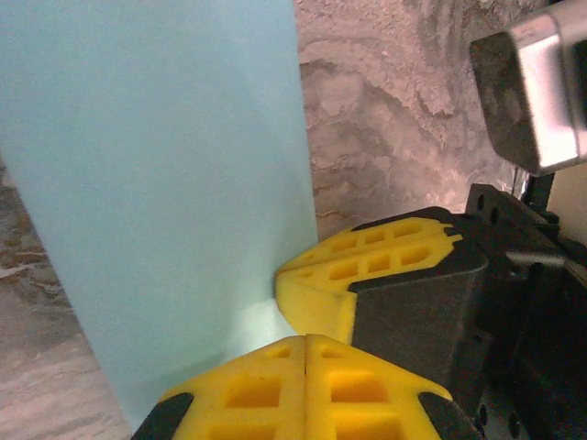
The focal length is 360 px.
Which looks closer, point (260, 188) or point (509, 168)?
point (260, 188)

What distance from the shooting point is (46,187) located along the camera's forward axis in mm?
82

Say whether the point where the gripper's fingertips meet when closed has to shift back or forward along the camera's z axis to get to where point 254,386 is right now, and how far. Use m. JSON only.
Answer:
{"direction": "back", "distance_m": 0.021}

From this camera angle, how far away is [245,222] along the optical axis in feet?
0.401

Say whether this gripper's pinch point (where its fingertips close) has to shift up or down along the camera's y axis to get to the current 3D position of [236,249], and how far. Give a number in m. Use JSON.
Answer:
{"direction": "up", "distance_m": 0.025}

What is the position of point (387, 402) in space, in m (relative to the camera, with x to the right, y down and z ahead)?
(0.015, 0.031, 0.061)

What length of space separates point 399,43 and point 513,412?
144mm

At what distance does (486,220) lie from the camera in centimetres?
13.6

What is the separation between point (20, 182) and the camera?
0.078 m

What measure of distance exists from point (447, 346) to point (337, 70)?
4.01 inches

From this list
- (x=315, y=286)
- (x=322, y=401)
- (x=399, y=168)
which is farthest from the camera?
(x=399, y=168)

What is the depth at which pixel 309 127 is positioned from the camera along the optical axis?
0.431 feet

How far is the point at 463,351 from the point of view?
108 millimetres

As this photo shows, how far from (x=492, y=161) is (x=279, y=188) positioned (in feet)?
0.644

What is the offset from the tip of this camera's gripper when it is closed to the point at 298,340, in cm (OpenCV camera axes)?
(-0.1, -0.6, -0.7)

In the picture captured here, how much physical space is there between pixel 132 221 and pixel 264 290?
0.186ft

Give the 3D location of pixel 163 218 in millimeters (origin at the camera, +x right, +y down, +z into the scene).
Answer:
(-38, -1, 102)

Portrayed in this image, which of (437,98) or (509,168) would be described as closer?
(437,98)

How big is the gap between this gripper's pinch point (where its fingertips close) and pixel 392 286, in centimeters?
3.1

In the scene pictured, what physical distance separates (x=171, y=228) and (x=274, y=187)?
3.9 centimetres

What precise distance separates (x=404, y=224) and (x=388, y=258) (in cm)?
2.1

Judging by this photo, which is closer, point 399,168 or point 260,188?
point 260,188

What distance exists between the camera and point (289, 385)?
66 millimetres

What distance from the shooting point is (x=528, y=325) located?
0.104 meters

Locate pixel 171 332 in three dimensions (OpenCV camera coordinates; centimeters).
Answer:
(-4.0, 3.5, 11.3)

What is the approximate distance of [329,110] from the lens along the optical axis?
13.6 cm

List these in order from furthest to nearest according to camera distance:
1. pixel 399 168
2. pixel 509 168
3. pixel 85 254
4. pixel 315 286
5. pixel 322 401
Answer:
pixel 509 168, pixel 399 168, pixel 315 286, pixel 85 254, pixel 322 401
